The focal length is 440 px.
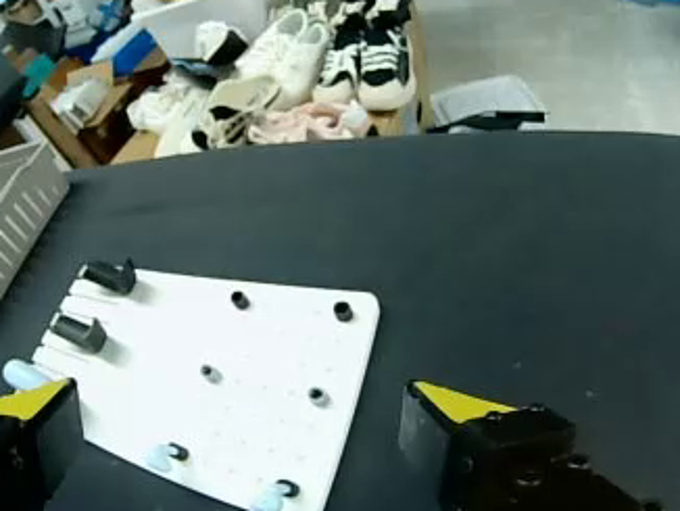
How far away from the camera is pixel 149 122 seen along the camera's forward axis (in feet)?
3.267

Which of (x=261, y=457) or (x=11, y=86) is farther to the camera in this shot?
(x=11, y=86)

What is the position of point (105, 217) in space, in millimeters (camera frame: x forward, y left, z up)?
(451, 267, 41)

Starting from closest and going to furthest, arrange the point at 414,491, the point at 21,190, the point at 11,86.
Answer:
the point at 414,491 < the point at 21,190 < the point at 11,86

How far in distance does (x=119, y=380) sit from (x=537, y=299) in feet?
1.020

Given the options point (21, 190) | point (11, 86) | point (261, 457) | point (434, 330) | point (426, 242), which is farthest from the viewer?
point (11, 86)

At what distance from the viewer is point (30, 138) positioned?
4.198ft

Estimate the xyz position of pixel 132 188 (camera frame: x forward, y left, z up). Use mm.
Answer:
(473, 243, 78)

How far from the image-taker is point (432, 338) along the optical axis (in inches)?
11.09

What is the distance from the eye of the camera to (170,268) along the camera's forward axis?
0.375m

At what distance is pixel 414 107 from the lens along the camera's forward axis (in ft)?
3.081

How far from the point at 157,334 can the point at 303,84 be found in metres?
0.719

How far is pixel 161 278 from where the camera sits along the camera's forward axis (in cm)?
35.9

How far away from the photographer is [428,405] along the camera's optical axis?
0.095m

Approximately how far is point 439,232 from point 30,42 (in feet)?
14.127

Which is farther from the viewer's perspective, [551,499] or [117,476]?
[117,476]

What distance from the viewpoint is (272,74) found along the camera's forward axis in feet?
2.892

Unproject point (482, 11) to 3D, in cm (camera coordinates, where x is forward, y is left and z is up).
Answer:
(203.1, -83.7, 126.8)

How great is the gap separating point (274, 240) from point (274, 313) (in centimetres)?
7.7

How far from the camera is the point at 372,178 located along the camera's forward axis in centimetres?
38.1

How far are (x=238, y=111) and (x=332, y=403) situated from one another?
670 millimetres

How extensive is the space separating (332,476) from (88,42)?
12.146 feet

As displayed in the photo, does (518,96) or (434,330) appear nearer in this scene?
(434,330)
